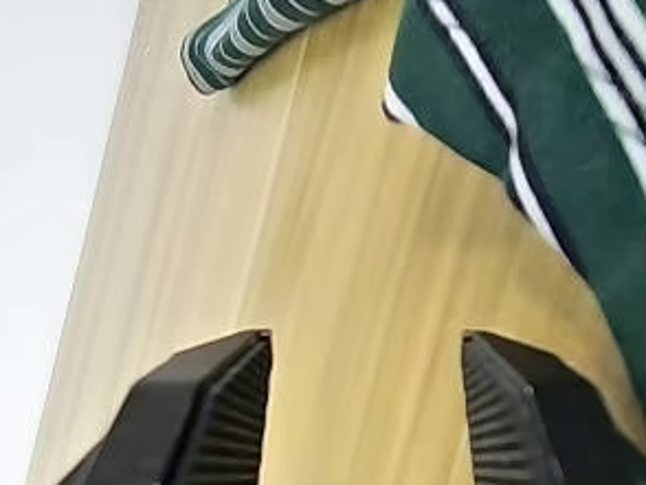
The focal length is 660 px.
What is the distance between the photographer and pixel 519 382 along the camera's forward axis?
0.076 m

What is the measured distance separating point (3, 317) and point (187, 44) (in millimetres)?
391

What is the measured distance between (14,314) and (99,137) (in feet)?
0.579

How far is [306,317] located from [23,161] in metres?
0.475

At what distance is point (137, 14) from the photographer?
61.8 centimetres

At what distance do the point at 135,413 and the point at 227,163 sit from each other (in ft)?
0.784

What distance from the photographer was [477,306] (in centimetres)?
13.8

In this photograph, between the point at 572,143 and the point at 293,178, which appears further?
the point at 293,178

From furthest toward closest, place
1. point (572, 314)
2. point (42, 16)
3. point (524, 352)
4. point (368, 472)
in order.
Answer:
point (42, 16) → point (368, 472) → point (572, 314) → point (524, 352)

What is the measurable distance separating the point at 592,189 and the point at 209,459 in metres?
0.064

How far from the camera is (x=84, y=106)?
609 millimetres

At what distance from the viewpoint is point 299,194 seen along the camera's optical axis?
0.742ft

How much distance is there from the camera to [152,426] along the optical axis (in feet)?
0.228

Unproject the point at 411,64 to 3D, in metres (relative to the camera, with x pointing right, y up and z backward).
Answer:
(0.017, 0.034, -0.127)

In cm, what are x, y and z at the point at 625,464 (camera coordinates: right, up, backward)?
(3.0, -2.2, -6.3)

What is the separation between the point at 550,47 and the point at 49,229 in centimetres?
57.8

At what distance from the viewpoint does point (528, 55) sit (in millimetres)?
105

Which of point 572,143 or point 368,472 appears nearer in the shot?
point 572,143

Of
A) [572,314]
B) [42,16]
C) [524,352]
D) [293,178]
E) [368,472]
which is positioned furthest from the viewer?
[42,16]

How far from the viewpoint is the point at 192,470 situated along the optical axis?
66 millimetres

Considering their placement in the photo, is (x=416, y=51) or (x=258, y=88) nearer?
(x=416, y=51)

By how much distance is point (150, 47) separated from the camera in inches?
20.43

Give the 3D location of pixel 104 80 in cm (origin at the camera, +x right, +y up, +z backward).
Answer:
(-19.6, 14.5, -61.4)
